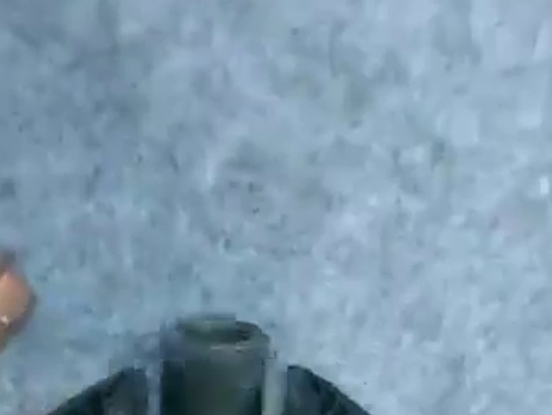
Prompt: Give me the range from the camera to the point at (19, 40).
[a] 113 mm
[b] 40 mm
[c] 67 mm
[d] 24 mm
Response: [a]

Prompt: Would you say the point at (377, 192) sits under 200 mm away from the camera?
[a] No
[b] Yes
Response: [b]

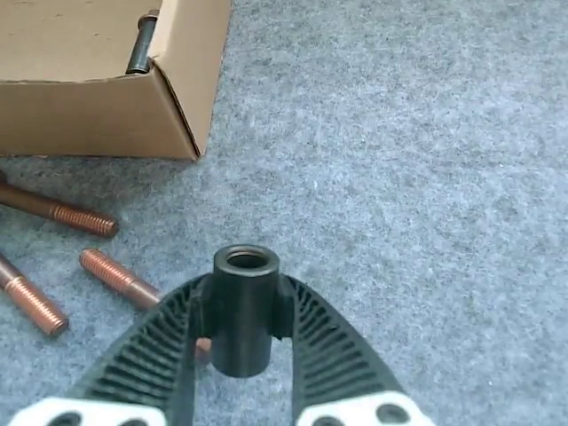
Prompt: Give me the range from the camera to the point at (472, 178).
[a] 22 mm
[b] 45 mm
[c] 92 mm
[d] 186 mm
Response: [d]

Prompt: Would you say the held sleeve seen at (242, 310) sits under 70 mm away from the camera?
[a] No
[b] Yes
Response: [a]

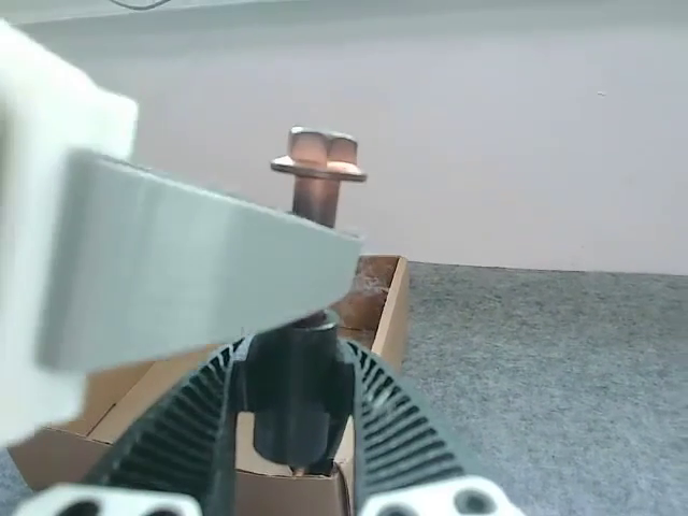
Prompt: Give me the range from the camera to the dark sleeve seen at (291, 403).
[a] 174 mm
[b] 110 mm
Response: [b]

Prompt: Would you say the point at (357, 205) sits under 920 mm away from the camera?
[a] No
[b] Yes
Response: [b]

